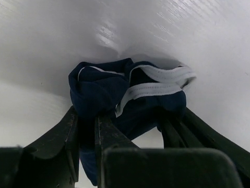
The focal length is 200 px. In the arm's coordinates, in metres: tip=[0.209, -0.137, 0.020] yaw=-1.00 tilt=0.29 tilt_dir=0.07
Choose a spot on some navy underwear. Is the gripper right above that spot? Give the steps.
Navy underwear: at (103, 90)
Going straight down, the gripper lands at: (86, 98)
Offset right in the picture ~ 0.009 m
Offset up in the picture ~ 0.024 m
Picture right, in the arm's axes = (cos(yaw), sin(yaw)) = (cos(-1.00), sin(-1.00)) = (0.540, -0.841)
Picture up, in the arm's axes = (-sin(yaw), cos(yaw)) = (0.841, 0.540)
Move = offset right * picture right + offset up * picture up = 0.009 * (0.540, -0.841) + 0.024 * (0.841, 0.540) = (0.025, 0.005) m
Target = tip + move = (0.209, -0.137) + (0.025, 0.005) = (0.234, -0.132) m
Distance to move = sqrt(0.025**2 + 0.005**2) = 0.025 m
Lined up (within 0.02 m)? 0.025 >= 0.02, so no
